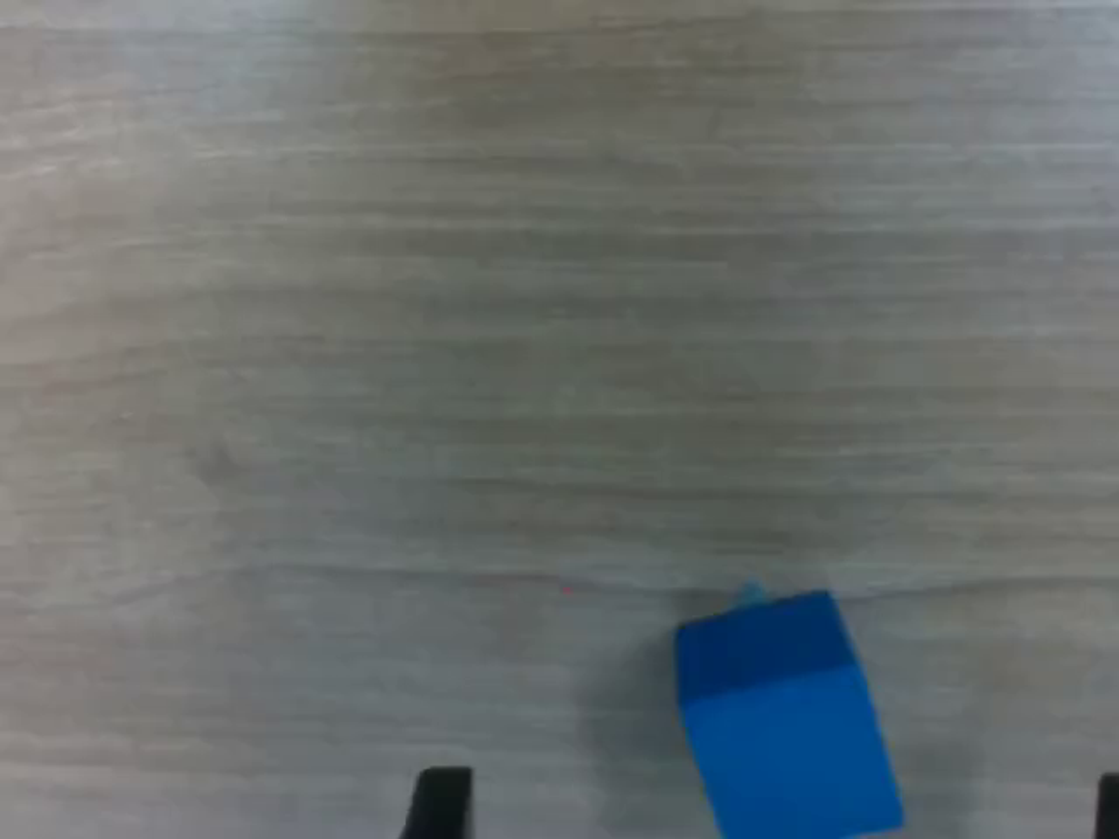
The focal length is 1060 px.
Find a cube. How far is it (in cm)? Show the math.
Location: (775, 694)
Edge pixels: (693, 753), (870, 702)
Apparent size = sqrt((870 - 693)^2 + (753 - 702)^2) = 184 px
Real size ≈ 2.5 cm
Depth = focal length * real size / apparent size = 1060 * 2.5 / 184 = 14.4 cm
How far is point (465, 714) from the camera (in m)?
0.178
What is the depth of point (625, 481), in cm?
16.6
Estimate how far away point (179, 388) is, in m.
0.167
